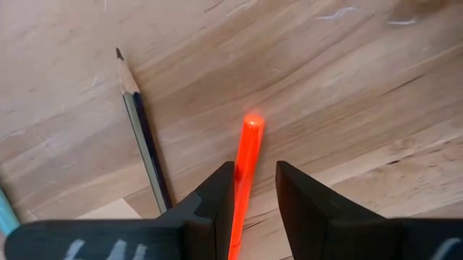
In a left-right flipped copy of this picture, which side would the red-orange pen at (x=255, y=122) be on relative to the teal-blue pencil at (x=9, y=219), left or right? left
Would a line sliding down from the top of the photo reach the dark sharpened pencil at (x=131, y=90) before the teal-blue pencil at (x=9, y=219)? yes
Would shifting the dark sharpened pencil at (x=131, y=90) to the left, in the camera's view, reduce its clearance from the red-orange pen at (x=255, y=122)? no
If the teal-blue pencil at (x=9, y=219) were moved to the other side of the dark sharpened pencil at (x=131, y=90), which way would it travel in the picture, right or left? right
